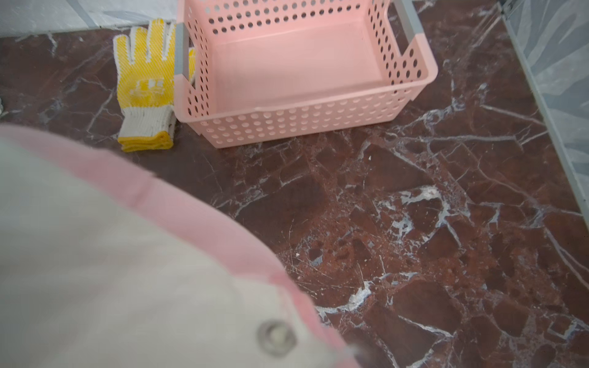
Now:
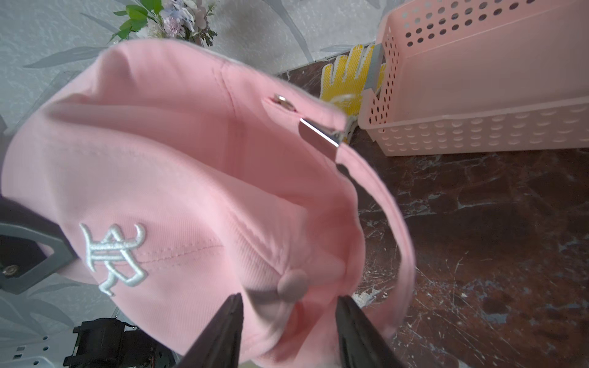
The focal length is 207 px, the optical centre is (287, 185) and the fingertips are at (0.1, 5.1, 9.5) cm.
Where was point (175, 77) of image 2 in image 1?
out of view
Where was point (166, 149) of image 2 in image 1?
out of view
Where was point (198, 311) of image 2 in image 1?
out of view
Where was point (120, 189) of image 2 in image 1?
out of view
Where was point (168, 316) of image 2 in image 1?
out of view
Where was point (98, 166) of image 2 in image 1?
out of view
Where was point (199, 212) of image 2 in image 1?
out of view
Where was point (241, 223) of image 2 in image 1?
out of view
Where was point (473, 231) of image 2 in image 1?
[294, 202]
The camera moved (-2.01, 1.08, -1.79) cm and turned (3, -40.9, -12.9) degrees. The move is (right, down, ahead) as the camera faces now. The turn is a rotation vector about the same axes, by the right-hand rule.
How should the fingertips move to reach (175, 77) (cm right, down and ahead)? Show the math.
Match in image 1: out of view, so can't triangulate
Estimated depth ≈ 11.4 cm
Right of the camera ≈ -6.2 cm
Down from the camera ≈ -5.5 cm
Offset = (right, down, depth) − fingertips = (-6.2, -5.5, 11.4) − (0.1, 5.1, 9.5) = (-6.3, -10.6, 1.9) cm
Between the fingers? no
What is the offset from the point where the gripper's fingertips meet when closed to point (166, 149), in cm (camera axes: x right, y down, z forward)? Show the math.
Match in image 1: out of view, so can't triangulate
Estimated depth ≈ 10.5 cm
Right of the camera = (x − centre x) × depth ÷ focal length = (166 − 287) × 10.5 ÷ 207 = -6.1 cm
Down from the camera = (y − centre y) × depth ÷ focal length = (149 − 185) × 10.5 ÷ 207 = -1.8 cm
Offset = (right, down, depth) − fingertips = (-6.1, -1.8, 10.5) − (0.1, 5.1, 9.5) = (-6.2, -6.9, 1.0) cm
Between the fingers? no
